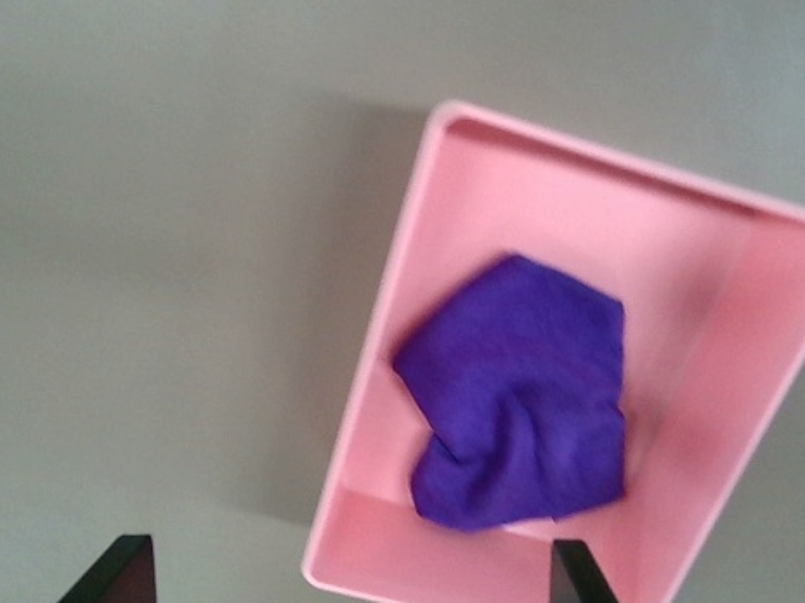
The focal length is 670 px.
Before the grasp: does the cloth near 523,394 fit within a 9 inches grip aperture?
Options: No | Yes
Yes
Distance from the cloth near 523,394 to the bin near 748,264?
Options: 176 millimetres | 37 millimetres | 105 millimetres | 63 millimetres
176 millimetres
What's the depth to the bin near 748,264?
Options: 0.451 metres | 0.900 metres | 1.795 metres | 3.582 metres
0.451 metres
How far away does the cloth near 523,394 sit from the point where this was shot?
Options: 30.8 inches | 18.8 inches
18.8 inches
